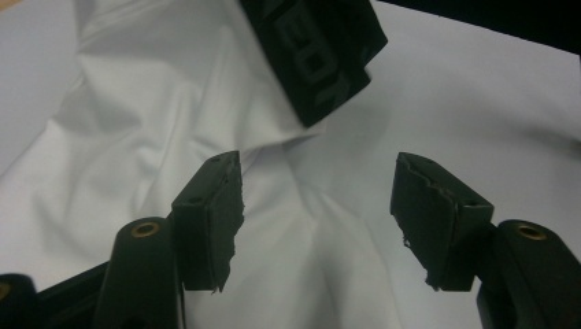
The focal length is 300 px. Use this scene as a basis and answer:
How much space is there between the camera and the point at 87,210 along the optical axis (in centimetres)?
16.5

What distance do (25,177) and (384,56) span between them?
0.270 m

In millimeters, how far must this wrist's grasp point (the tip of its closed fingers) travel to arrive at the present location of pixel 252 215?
64

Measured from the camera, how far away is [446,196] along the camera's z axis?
0.244ft

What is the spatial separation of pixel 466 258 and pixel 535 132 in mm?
193

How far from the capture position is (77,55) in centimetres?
24.6

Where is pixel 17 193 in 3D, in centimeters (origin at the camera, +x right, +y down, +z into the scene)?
(-15.8, 1.7, 17.0)

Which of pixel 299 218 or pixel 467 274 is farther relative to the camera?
pixel 299 218

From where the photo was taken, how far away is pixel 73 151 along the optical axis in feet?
0.619

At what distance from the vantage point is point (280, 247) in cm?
15.6

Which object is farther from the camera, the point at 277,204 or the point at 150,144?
the point at 150,144

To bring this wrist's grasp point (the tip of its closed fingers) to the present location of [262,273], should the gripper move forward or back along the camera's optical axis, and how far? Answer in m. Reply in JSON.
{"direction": "forward", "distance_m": 0.035}

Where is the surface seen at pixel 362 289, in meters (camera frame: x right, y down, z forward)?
(0.035, 0.061, 0.145)

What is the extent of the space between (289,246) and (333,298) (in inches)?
1.31

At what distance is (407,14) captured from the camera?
295 millimetres

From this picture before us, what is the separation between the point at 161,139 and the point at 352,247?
13.7 centimetres

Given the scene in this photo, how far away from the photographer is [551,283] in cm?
5.4

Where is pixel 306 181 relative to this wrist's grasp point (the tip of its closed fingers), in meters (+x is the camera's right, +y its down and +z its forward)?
(0.000, 0.003, 0.067)

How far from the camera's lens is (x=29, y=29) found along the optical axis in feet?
0.878

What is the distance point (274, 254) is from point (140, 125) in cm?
12.6

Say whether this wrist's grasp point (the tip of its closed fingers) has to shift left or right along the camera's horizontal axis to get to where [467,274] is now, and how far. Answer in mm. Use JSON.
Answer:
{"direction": "right", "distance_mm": 35}

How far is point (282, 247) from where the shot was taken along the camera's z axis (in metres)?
0.157

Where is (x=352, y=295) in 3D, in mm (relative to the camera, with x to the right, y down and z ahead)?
(30, 63, 144)

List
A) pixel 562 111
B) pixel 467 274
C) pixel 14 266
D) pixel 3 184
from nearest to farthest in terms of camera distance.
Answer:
1. pixel 467 274
2. pixel 14 266
3. pixel 3 184
4. pixel 562 111

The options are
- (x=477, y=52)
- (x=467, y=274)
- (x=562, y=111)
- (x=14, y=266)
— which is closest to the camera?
(x=467, y=274)

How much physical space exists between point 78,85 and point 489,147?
11.84 inches

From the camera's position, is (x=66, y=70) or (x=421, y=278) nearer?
(x=421, y=278)
